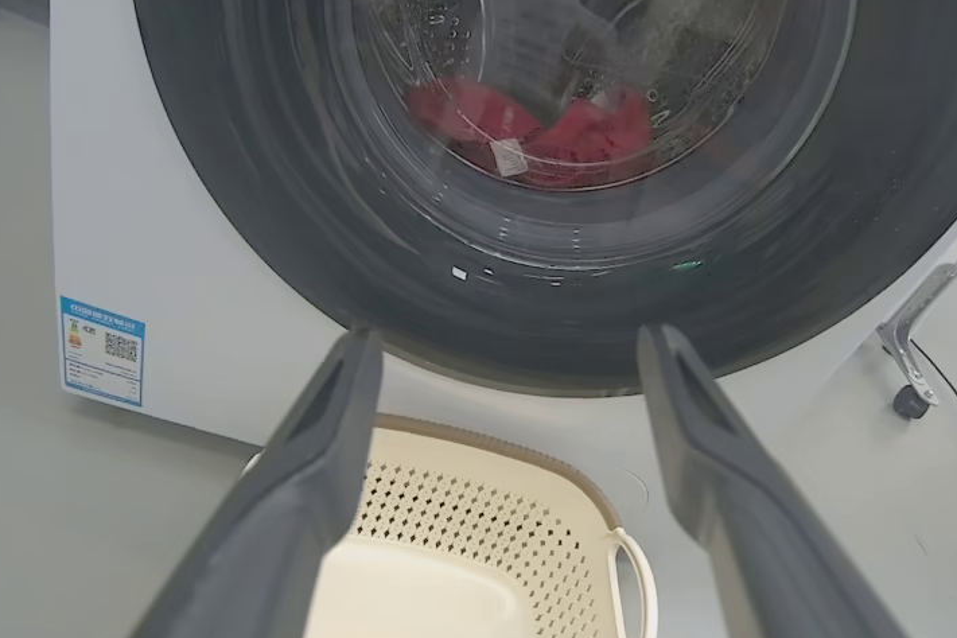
Q1. Looking at the picture, what's the actual width of the blue sticker located at 98,333 (m)? Number only.
A1. 0.062

Q2. How much distance separates the camera from the washing machine (m)? Number only.
A2. 0.427

